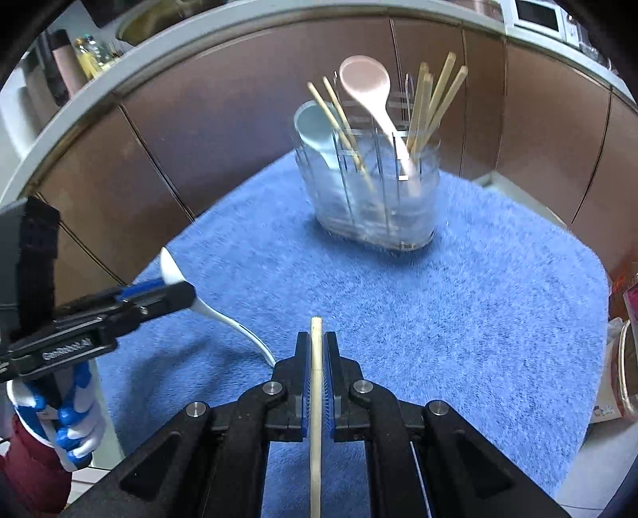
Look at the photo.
Point x=512, y=166 appears at a camera distance of 0.727 metres.
The extra depth of point x=233, y=147 over point x=419, y=264 is 0.170 metres.
Point x=178, y=258 and point x=117, y=171 sit about 0.234 metres from each other.
The scene depth at point x=284, y=393 is 0.073 metres.
Point x=178, y=258 has a depth from the camera of 0.336 metres.
